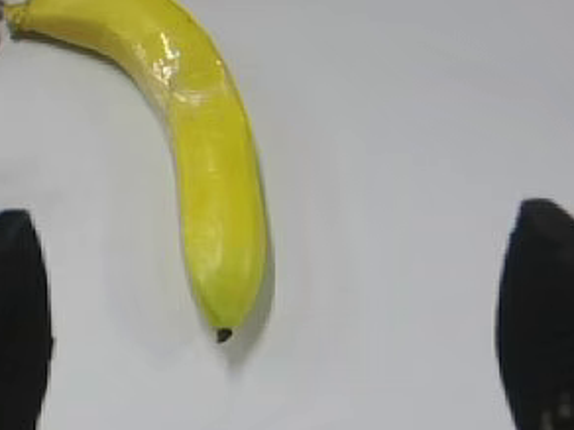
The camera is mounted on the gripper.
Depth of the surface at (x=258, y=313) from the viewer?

Roughly 367 mm from the viewpoint.

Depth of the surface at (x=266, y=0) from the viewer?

Roughly 443 mm from the viewpoint.

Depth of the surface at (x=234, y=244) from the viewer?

Roughly 344 mm from the viewpoint.

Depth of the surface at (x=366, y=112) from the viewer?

Roughly 416 mm from the viewpoint.

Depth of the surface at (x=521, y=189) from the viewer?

Roughly 404 mm from the viewpoint.

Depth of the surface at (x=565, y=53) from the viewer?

Roughly 443 mm from the viewpoint.

